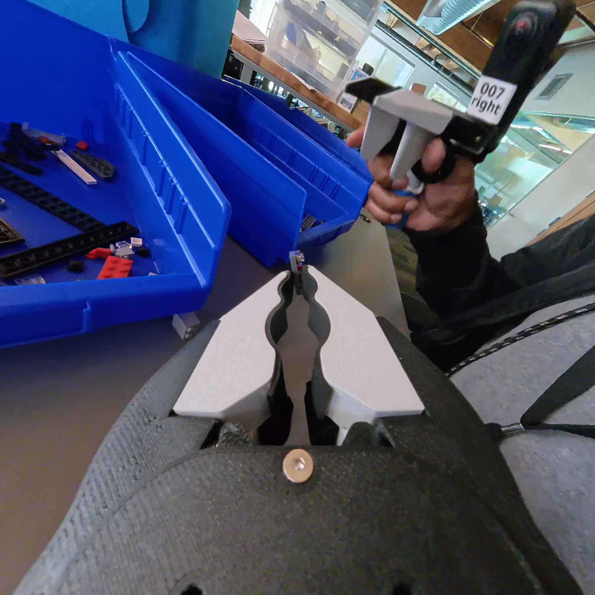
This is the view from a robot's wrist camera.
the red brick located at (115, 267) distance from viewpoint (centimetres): 19
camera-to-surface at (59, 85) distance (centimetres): 25
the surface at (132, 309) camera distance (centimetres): 14
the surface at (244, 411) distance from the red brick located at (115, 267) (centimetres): 18
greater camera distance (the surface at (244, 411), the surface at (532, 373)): surface at (532, 373)
